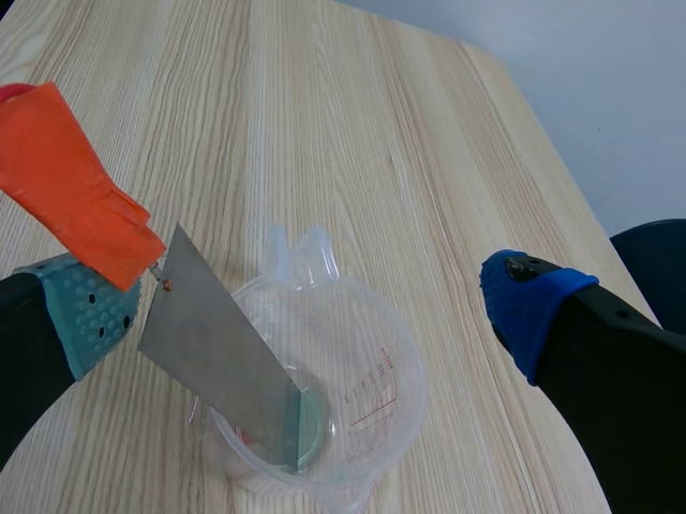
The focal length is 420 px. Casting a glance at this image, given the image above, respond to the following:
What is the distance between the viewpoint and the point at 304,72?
0.454 metres

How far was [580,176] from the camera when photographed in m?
0.703

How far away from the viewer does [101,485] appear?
0.193m

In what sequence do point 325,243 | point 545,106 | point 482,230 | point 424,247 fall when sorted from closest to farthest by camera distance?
point 325,243 < point 424,247 < point 482,230 < point 545,106

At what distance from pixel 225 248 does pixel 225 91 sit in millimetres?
183

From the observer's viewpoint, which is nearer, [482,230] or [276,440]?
[276,440]

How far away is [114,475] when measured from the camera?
0.196 meters

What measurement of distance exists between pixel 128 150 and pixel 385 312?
24.1 centimetres

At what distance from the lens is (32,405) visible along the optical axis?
0.263ft

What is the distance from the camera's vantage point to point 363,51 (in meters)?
0.523

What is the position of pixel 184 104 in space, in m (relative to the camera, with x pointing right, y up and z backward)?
(-0.143, 0.131, -0.364)

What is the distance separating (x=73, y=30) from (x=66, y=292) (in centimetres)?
40.5

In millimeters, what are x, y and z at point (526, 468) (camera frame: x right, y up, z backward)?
(115, -139, -268)

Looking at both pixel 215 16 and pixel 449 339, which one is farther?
pixel 215 16

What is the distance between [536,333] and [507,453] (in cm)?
21.8

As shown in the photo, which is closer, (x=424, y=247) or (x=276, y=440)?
(x=276, y=440)

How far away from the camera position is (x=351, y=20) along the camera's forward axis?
1.842 feet

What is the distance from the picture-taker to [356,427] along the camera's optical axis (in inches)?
9.71

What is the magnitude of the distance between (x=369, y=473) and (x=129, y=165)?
27.1 cm

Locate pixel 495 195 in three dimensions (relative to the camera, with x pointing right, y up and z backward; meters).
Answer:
(0.152, 0.061, -0.435)

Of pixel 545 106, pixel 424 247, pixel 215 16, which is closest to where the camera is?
pixel 424 247

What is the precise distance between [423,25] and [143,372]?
25.58 inches

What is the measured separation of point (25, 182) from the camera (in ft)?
0.251
